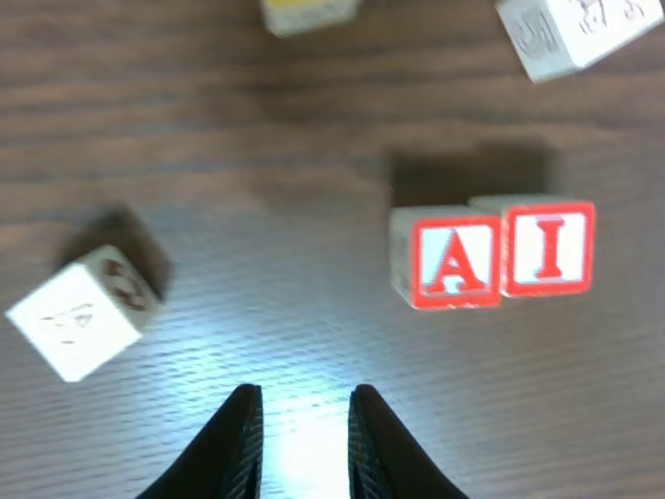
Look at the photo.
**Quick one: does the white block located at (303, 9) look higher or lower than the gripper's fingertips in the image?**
higher

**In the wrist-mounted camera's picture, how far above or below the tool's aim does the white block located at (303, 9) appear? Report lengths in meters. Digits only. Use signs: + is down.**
-0.075

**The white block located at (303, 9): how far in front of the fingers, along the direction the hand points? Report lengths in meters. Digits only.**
0.085

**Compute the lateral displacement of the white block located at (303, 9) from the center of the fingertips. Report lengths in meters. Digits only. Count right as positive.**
0.001

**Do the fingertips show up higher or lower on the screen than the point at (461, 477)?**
higher

